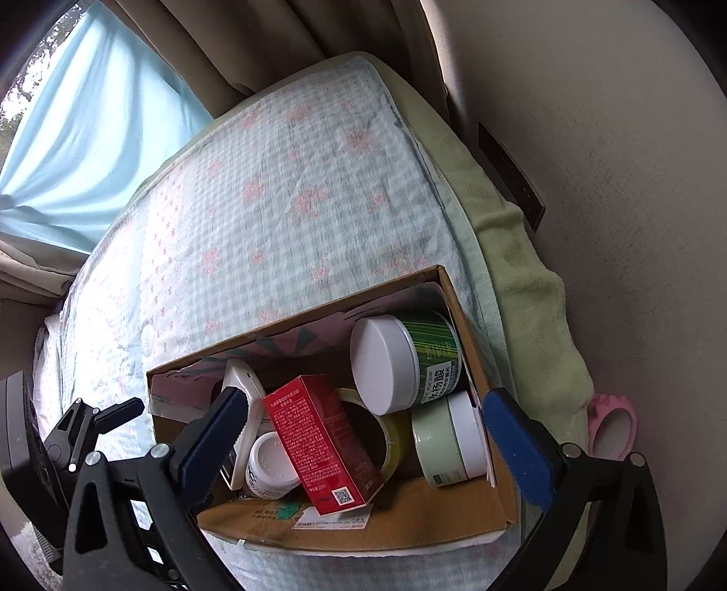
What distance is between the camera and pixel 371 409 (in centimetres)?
17.7

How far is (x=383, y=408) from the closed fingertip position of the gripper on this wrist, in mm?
47

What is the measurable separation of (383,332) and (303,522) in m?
0.171

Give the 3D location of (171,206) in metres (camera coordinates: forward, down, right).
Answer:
(0.437, -0.206, -0.385)

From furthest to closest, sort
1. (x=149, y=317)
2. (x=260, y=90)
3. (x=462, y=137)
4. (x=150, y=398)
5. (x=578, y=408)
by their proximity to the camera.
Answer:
(x=462, y=137) → (x=260, y=90) → (x=149, y=317) → (x=150, y=398) → (x=578, y=408)

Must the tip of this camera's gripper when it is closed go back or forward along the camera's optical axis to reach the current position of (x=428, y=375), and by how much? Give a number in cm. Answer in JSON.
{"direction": "forward", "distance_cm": 3.3}

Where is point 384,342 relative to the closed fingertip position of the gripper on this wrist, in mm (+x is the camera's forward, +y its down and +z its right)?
(33, -17, 11)

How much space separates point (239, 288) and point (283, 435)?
8.38 inches

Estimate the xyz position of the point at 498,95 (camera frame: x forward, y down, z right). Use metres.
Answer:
(0.326, -0.360, 0.229)

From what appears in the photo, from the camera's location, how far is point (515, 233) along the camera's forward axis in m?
0.257

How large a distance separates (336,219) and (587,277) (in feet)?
1.203

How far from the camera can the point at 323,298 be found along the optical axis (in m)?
0.283

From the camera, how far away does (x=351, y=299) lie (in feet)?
0.549

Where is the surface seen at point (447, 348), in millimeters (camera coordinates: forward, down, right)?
(167, 24, 52)

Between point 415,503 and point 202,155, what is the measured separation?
0.642 meters

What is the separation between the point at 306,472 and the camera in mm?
165

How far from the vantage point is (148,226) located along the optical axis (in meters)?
0.460

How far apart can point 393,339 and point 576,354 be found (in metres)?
0.196

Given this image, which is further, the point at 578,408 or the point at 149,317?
the point at 149,317

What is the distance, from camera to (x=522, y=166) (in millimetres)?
392

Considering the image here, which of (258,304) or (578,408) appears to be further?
(258,304)

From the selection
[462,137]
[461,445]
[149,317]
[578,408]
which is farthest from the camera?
[462,137]

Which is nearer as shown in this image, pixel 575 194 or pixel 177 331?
pixel 575 194

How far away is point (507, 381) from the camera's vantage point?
209 millimetres

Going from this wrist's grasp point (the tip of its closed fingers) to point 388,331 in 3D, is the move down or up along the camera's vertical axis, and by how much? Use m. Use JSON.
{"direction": "up", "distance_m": 0.023}

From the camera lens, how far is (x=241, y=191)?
363 millimetres

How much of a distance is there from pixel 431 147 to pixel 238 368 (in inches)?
12.64
